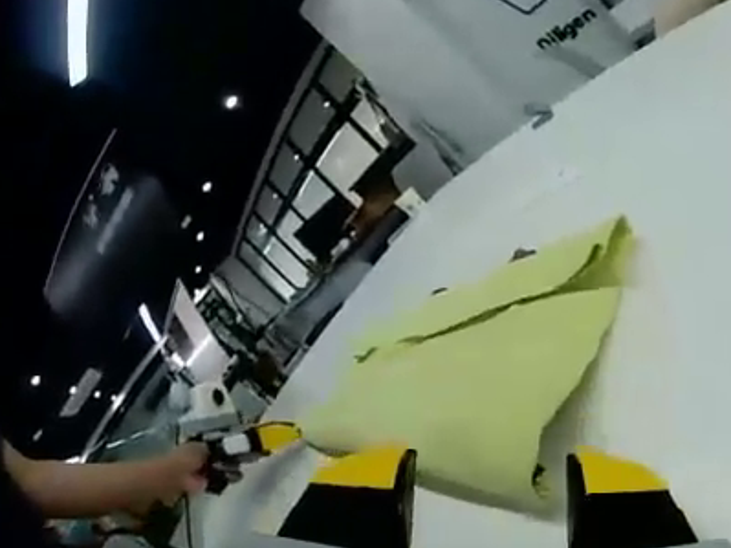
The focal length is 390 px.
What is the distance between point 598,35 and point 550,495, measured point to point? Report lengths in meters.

2.72 meters.

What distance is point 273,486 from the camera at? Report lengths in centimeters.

43 centimeters.

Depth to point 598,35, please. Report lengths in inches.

71 inches.

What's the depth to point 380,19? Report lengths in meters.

2.43 meters.

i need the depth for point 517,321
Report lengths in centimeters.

23 centimeters.

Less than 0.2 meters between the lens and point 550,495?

Yes.

